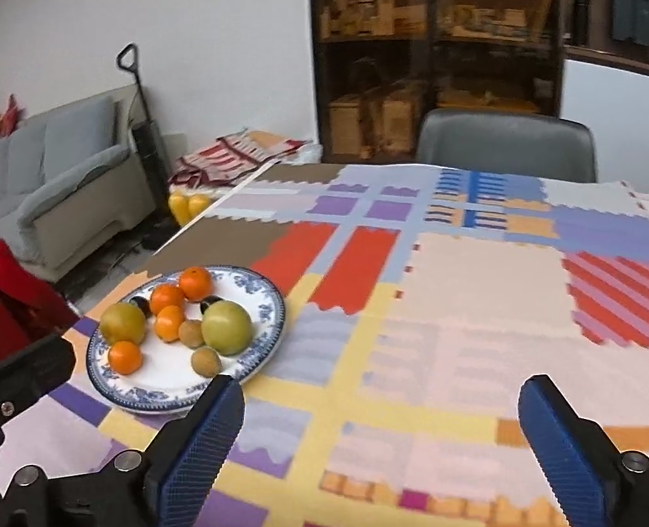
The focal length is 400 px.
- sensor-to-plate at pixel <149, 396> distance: 0.31 m
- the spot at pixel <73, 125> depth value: 1.99 m
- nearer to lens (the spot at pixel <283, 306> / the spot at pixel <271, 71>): the spot at pixel <283, 306>
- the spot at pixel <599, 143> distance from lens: 0.96 m
